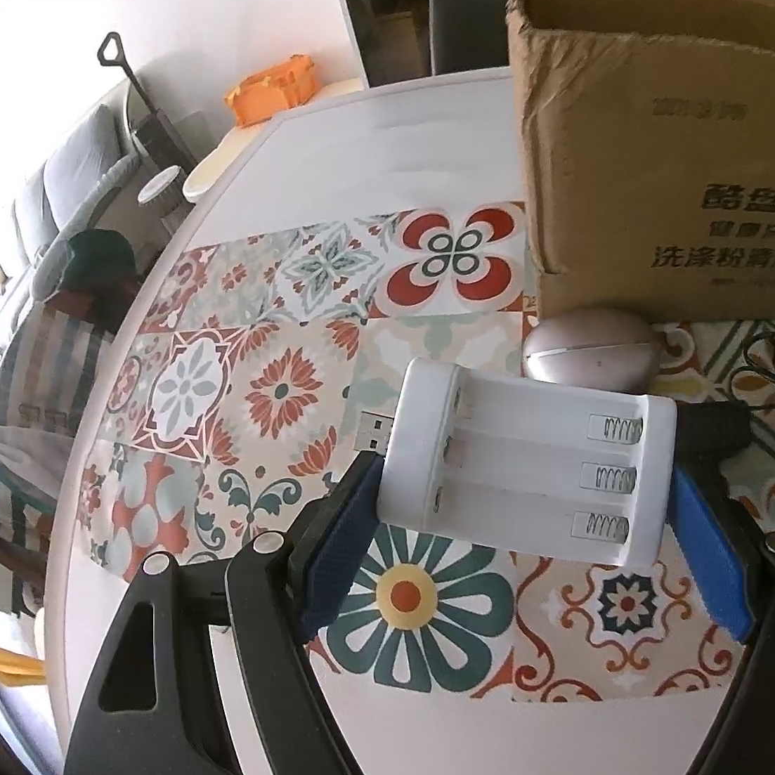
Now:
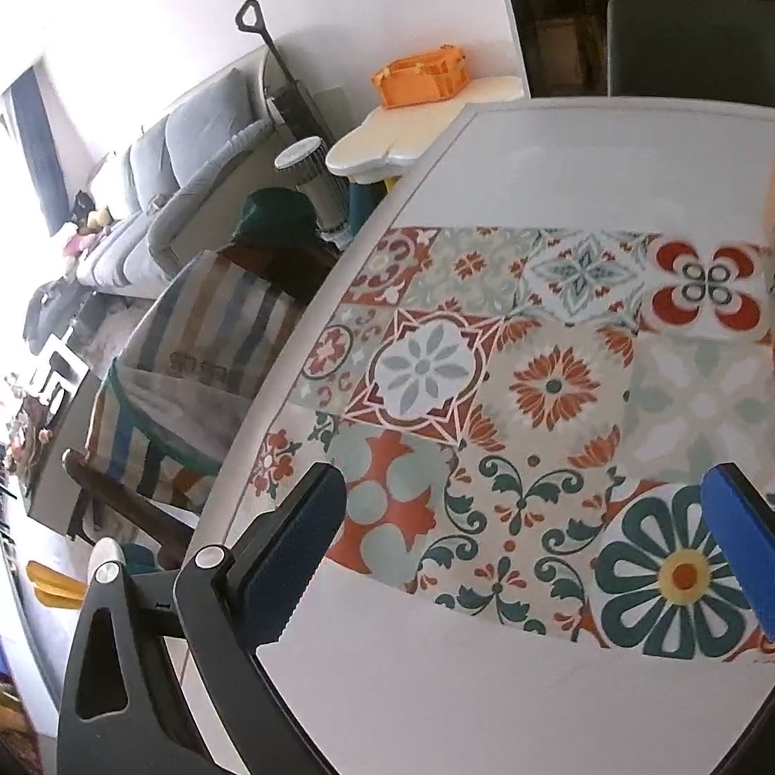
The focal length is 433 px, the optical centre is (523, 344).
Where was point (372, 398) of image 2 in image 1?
[149, 423]
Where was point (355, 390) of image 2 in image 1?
[138, 418]
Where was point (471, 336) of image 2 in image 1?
[222, 349]
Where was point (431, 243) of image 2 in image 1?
[209, 261]
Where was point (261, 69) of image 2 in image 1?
[125, 102]
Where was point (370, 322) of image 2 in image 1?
[154, 349]
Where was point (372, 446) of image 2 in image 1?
[147, 471]
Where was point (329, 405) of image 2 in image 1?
[122, 436]
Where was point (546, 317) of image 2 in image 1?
[285, 319]
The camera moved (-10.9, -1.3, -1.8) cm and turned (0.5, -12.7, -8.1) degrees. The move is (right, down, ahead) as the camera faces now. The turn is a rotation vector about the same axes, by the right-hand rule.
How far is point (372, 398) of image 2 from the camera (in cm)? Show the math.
Same point in image 1: (149, 423)
Lens distortion: too large to triangulate
Depth by eye ≈ 28.2 cm
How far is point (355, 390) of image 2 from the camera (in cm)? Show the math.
Same point in image 1: (138, 418)
Lens distortion: too large to triangulate
Depth by eye ≈ 28.8 cm
